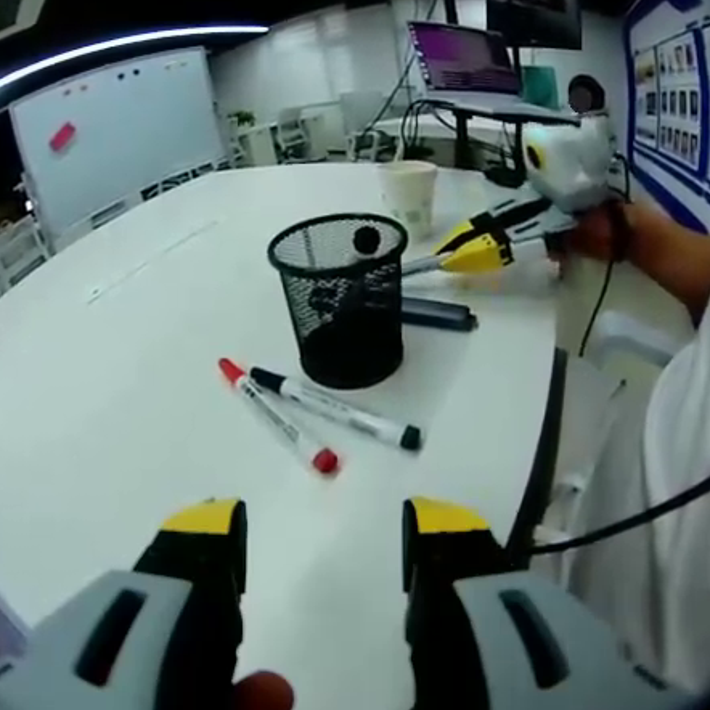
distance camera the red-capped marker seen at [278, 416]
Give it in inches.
8.4 in
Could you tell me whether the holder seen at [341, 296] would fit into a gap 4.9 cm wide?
No
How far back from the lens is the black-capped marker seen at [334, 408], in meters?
0.215 m
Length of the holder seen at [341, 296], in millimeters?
127 mm
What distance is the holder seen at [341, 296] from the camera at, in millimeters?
190 mm
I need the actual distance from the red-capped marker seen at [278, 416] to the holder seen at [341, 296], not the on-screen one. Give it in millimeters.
88 mm
